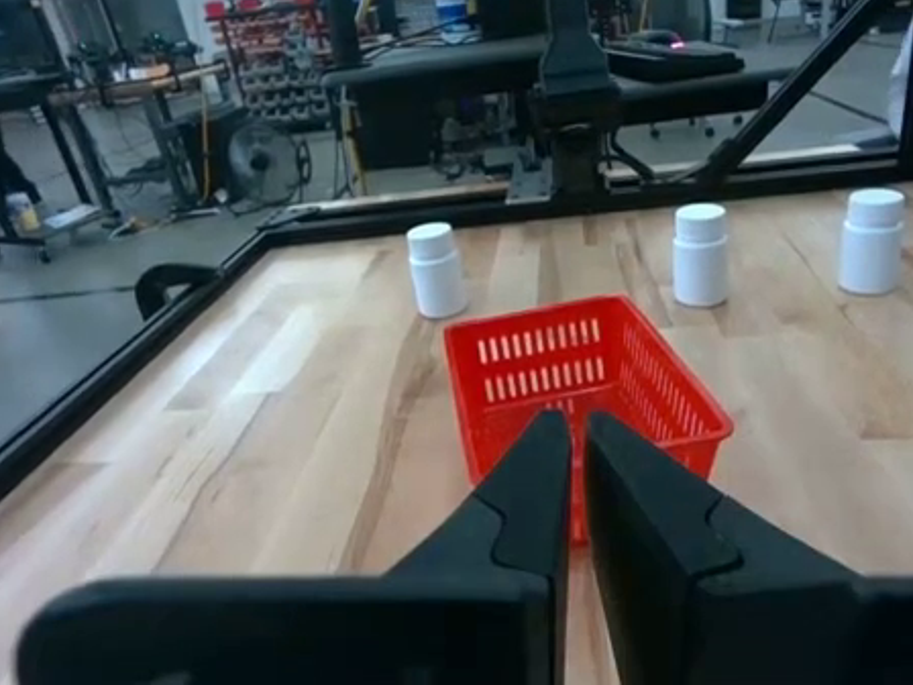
**If the cap at pixel column 879, row 202 tows the bottle at pixel column 702, row 284 behind it, which way is the pair heading in the image, right or left?**
right

**When the bottle at pixel column 702, row 284 is pulled away from the cap at pixel column 879, row 202, which side of the bottle at pixel column 702, row 284 goes first, right or left?**
left

